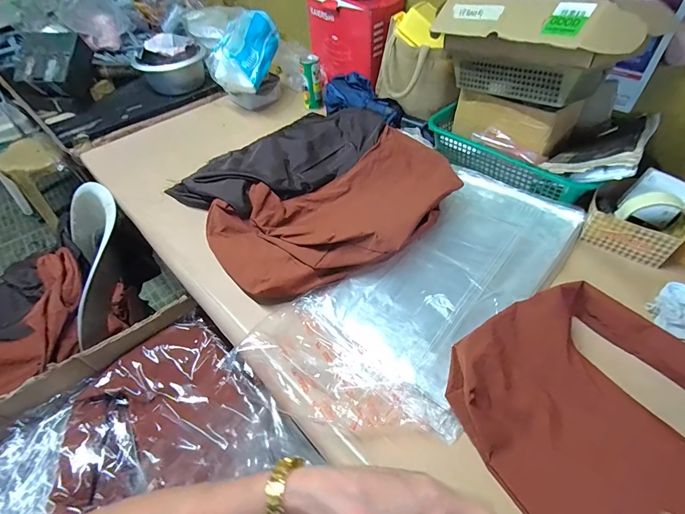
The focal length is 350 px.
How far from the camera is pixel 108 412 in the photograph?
64.3cm

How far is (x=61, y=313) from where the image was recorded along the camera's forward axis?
719 millimetres

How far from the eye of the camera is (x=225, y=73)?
868mm

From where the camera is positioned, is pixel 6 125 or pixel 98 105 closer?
pixel 98 105

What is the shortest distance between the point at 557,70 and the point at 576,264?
12.05 inches

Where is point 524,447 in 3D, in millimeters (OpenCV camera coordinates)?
(196, 205, 377)

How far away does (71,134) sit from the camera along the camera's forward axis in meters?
1.024

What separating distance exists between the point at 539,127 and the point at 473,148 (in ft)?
0.401

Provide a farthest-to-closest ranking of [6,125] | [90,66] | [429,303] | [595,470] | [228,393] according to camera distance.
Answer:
[6,125], [90,66], [228,393], [429,303], [595,470]

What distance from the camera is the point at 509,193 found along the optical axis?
67.8 centimetres

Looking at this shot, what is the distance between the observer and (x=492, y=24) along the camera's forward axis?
0.561 metres

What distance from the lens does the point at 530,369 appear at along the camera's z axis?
1.380 feet

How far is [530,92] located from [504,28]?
12.0cm

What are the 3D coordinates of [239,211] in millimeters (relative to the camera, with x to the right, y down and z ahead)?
(-179, -79, 609)

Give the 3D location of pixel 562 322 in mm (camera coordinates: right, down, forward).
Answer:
(282, 84, 447)

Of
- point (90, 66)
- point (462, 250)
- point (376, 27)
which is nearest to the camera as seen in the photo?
point (462, 250)

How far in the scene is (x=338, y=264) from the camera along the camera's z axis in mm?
519

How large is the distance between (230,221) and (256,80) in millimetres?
500

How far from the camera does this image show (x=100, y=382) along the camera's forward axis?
2.175 feet

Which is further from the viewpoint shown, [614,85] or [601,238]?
[614,85]

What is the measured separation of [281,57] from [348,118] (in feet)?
1.632

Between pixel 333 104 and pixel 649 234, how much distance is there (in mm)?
724

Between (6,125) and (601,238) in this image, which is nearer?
(601,238)
